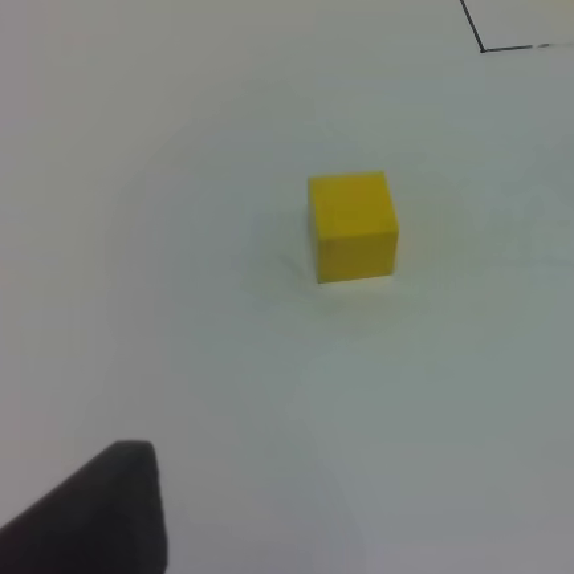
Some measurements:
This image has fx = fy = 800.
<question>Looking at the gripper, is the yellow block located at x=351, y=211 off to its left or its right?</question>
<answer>left</answer>
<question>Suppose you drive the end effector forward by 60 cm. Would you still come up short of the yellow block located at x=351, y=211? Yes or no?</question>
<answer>no</answer>
